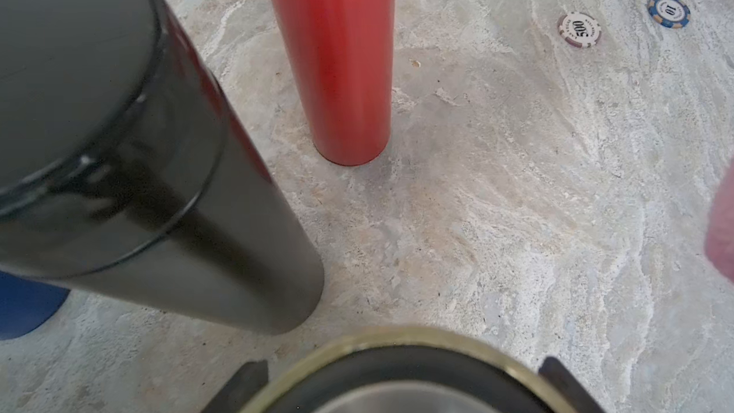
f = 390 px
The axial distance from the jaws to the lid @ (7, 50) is one centimetre.
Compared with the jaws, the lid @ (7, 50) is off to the left.
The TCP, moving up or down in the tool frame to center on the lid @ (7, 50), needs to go seven centimetres up.
